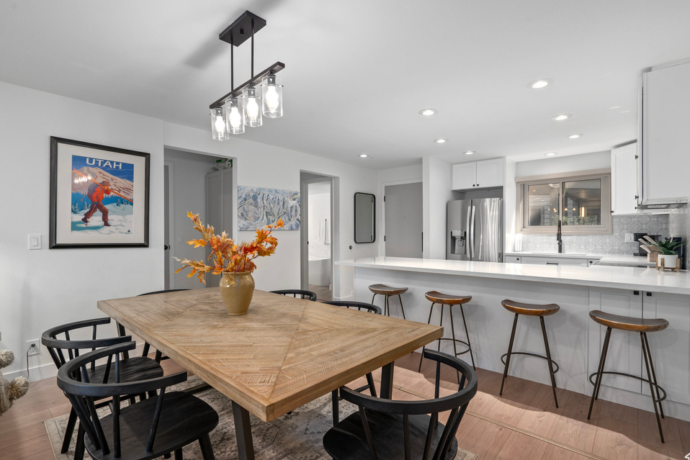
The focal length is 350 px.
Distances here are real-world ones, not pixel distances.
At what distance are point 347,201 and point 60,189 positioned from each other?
3.71m

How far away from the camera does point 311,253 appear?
7.87 meters

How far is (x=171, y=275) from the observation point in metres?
4.93

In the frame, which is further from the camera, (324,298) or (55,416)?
(324,298)

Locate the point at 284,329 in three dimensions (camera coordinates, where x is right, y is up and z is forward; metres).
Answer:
(-0.28, -0.46, 1.60)

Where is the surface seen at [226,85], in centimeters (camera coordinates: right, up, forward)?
(-91, 111, 270)

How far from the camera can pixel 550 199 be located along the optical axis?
5222mm

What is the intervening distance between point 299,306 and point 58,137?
2.52 m

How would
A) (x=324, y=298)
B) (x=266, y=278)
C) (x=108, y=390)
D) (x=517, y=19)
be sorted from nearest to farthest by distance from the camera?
(x=108, y=390) → (x=517, y=19) → (x=266, y=278) → (x=324, y=298)

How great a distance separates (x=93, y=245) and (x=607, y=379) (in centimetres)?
417

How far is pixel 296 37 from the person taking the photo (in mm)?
2043

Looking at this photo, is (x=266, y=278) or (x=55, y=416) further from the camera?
(x=266, y=278)

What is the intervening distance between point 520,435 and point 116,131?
392 cm

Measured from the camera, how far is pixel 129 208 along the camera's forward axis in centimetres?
325

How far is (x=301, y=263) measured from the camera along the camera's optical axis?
579 centimetres

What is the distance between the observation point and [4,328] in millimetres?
2649

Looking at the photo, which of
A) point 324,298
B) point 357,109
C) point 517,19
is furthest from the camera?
point 324,298

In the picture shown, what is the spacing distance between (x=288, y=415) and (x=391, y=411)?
1.51 m

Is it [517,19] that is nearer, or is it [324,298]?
[517,19]

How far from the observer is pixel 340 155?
5.14m

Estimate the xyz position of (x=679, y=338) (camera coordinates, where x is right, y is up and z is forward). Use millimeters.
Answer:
(2079, -677, 2148)

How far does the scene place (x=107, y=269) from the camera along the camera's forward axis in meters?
3.14

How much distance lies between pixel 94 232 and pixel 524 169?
5654 millimetres
